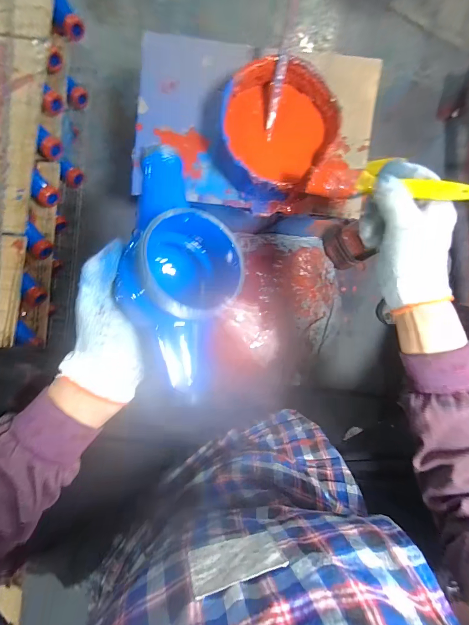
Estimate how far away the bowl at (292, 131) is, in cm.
46.2
